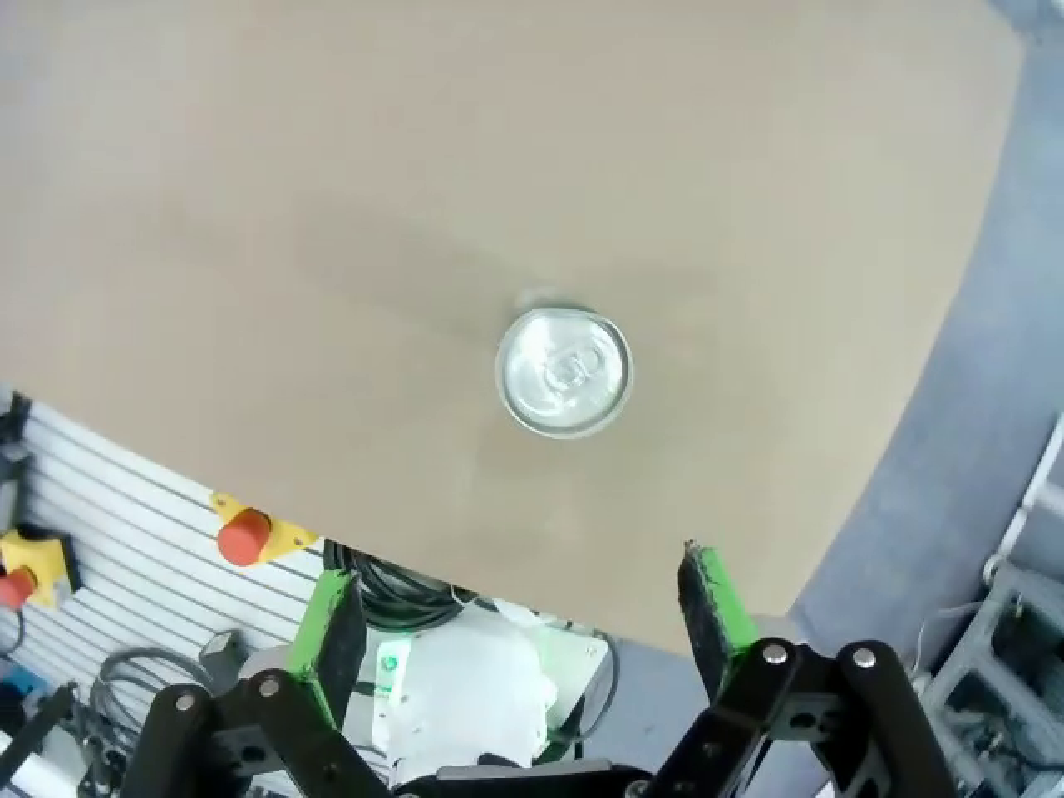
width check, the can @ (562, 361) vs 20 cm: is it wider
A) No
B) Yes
A) No
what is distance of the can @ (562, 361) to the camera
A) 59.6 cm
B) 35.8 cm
B) 35.8 cm
